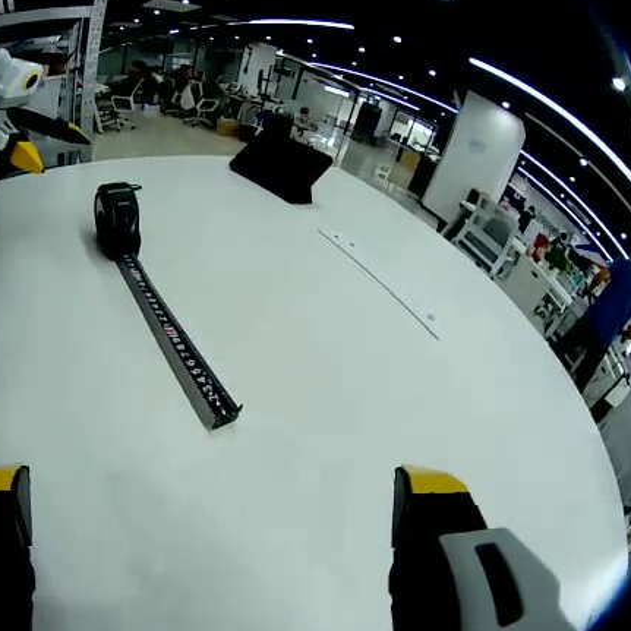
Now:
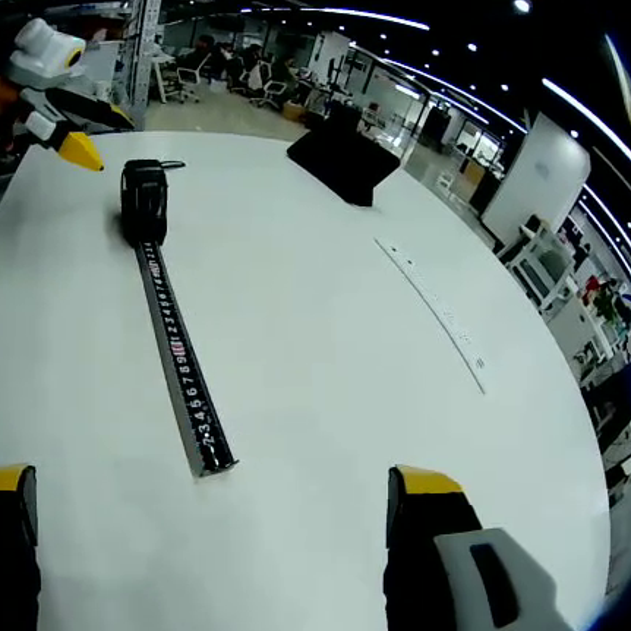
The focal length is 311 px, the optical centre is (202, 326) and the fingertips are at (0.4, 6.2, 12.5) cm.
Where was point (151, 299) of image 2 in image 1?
[140, 299]
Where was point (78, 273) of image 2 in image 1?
[69, 285]
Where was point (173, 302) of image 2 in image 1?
[158, 298]
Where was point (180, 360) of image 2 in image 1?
[176, 342]
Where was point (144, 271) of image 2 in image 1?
[127, 277]
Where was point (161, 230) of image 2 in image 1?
[136, 243]
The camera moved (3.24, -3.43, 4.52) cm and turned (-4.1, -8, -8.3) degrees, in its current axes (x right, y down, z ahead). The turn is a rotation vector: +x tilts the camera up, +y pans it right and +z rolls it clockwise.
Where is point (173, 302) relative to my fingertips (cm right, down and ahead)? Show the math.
Match in image 1: (158, 298)
Lens distortion: small
Without the rotation = (158, 298) rotated by (4.1, 8, 8.3) degrees = (207, 273)
Shift in x = 207 - 173 = 34 px
Pixels from centre = 207 - 202 = 5 px
Depth = (focal length × move right - pixels from centre × move ahead) / shift = (311 × 3.24 - 5 × 4.52) / 34 = (1007.64 - 22.6) / 34 = 985.04 / 34 = 29.0 cm
Right of the camera = (x - centre x) × depth / focal length = (173 - 202) × 29.0 / 311 = -2.7 cm
Down from the camera = (y - centre y) × depth / focal length = (302 - 326) × 29.0 / 311 = -2.2 cm
Offset = (right, down, depth) - fingertips = (-2.7, -2.2, 29.0) - (0.4, 6.2, 12.5) = (-3.1, -8.4, 16.5) cm
Would closing now pinch that exact spot? no
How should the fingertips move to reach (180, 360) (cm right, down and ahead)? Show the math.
Match in image 1: (176, 342)
Lens distortion: small
Without the rotation = (176, 342) rotated by (4.1, 8, 8.3) degrees = (219, 319)
Shift in y = 319 - 360 = -41 px
Pixels from centre = 319 - 326 = -7 px
Depth = (focal length × move down - pixels from centre × move ahead) / shift = (311 × (-3.43) - (-7) × 4.52) / (-41) = (-1066.73 - (-31.64)) / (-41) = -1035.09 / (-41) = 25.2 cm
Right of the camera = (x - centre x) × depth / focal length = (180 - 202) × 25.2 / 311 = -1.8 cm
Down from the camera = (y - centre y) × depth / focal length = (360 - 326) × 25.2 / 311 = 2.8 cm
Offset = (right, down, depth) - fingertips = (-1.8, 2.8, 25.2) - (0.4, 6.2, 12.5) = (-2.2, -3.4, 12.7) cm
Would closing now pinch that exact spot? no
